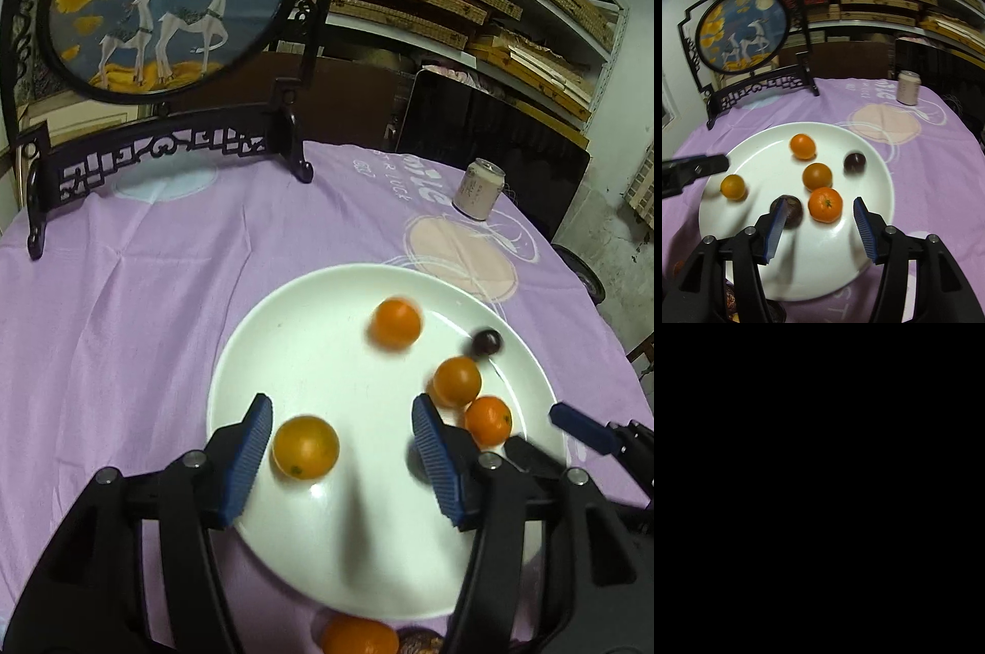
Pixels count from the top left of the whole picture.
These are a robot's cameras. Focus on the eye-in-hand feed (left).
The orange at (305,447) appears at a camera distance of 150 millimeters.
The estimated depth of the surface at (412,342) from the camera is 229 millimeters.
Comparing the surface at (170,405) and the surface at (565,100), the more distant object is the surface at (565,100).
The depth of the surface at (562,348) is 290 millimeters.
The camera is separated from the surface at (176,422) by 176 millimeters.
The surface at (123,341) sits 202 millimeters from the camera.
